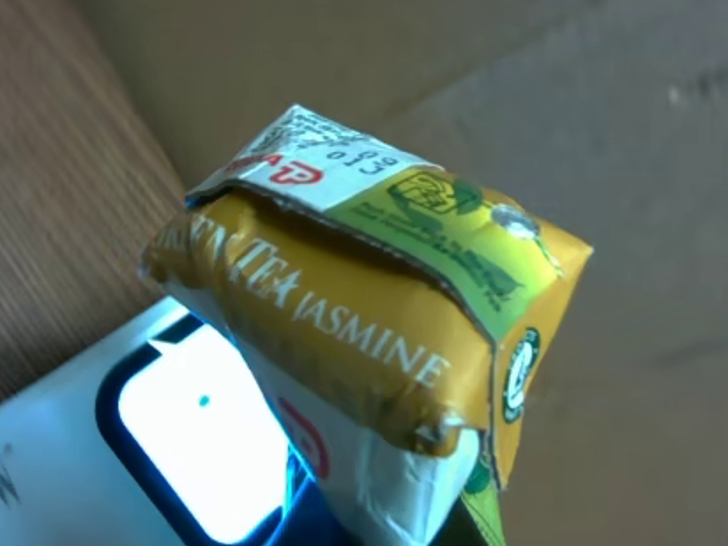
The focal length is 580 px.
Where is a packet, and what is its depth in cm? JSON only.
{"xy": [380, 280], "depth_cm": 6.6}
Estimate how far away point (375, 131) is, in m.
0.26
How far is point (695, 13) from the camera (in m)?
0.20
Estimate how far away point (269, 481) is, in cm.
18.6
